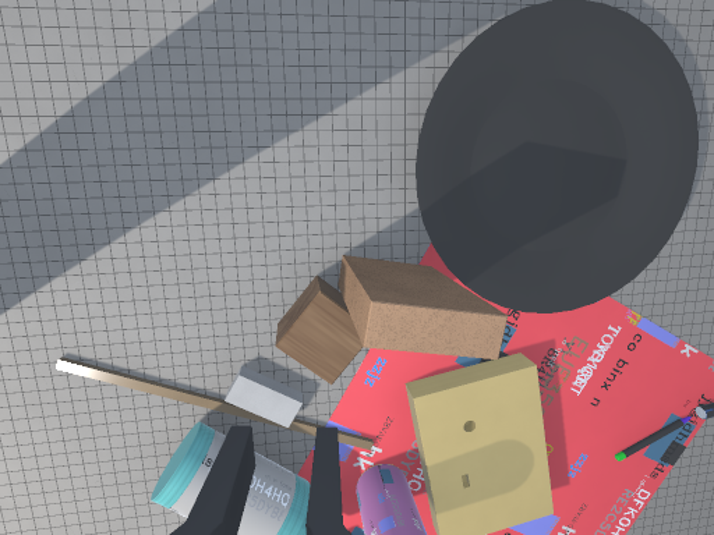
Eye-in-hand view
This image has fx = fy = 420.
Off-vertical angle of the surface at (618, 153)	90 deg
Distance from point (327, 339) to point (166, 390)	6.4 inches
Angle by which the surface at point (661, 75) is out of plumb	69 deg
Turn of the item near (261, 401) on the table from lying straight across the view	30 deg
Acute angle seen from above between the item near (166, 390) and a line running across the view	21 deg
